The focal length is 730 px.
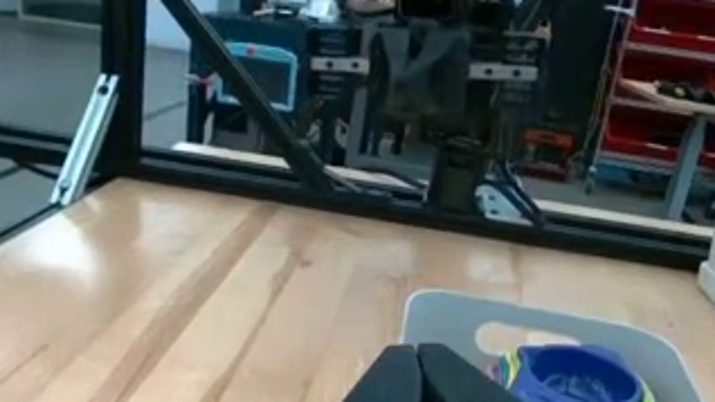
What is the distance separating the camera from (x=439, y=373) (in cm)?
9.2

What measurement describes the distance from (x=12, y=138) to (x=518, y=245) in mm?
564

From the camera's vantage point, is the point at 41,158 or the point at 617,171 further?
the point at 617,171

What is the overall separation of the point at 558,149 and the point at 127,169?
3.546 metres

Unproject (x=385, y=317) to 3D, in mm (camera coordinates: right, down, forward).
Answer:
(20, 86, 531)

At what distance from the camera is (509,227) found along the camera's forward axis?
0.734 meters

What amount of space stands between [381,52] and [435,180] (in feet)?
0.754

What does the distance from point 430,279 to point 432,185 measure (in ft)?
0.522

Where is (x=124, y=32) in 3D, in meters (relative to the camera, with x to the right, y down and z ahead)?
(-0.231, -0.166, 0.725)

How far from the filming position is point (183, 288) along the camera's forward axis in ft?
1.758

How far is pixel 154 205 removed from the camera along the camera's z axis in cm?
70.4

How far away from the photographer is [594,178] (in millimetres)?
3874

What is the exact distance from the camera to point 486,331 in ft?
1.280

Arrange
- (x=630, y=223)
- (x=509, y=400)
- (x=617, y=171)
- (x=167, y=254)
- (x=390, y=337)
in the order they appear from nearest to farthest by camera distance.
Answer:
1. (x=509, y=400)
2. (x=390, y=337)
3. (x=167, y=254)
4. (x=630, y=223)
5. (x=617, y=171)

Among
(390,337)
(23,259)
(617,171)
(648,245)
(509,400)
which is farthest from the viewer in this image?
(617,171)

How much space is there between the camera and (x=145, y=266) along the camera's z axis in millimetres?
562

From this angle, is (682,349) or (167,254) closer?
(682,349)

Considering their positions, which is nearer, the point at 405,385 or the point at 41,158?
the point at 405,385

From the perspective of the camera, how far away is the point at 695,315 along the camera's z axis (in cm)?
61.6

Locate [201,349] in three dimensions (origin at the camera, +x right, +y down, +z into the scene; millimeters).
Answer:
(-99, 94, 453)

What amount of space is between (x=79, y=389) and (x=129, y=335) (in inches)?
2.63

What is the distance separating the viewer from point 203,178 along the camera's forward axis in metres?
0.769

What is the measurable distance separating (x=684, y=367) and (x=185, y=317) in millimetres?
310
